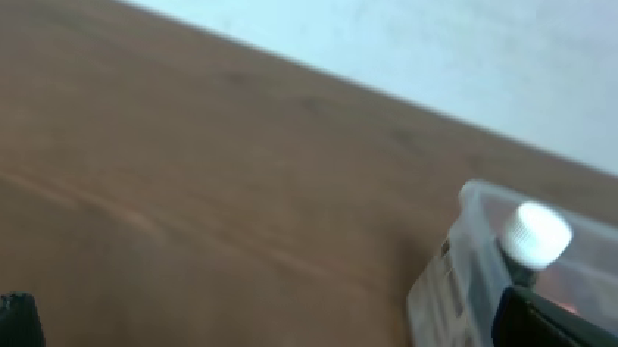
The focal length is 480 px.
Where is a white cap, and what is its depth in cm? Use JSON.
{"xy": [536, 238], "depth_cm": 24.2}
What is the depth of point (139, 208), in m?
0.33
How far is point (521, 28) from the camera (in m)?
0.56
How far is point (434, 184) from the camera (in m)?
0.48
